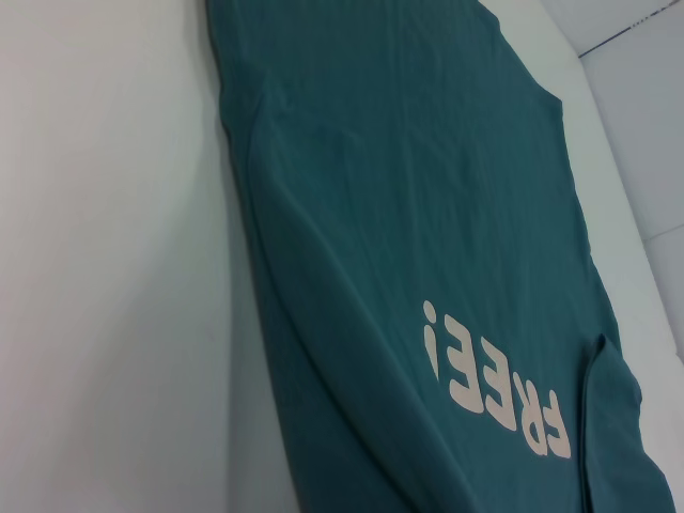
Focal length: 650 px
**Question:** What's the distance to the shirt near (x=429, y=214) from the camera position?
Options: 77.4 centimetres | 40.8 centimetres
**Answer:** 40.8 centimetres

**Question:** What's the distance to point (x=518, y=242) from the camera position?
Options: 28.7 centimetres | 95.8 centimetres | 52.4 centimetres | 175.1 centimetres
**Answer:** 52.4 centimetres

**Question:** What's the distance to point (x=400, y=406) from the camera position?
Options: 25.2 centimetres | 16.7 centimetres
**Answer:** 25.2 centimetres

**Question:** What's the distance to point (x=294, y=205) from the camera position?
Options: 27.8 centimetres | 12.6 centimetres
**Answer:** 27.8 centimetres

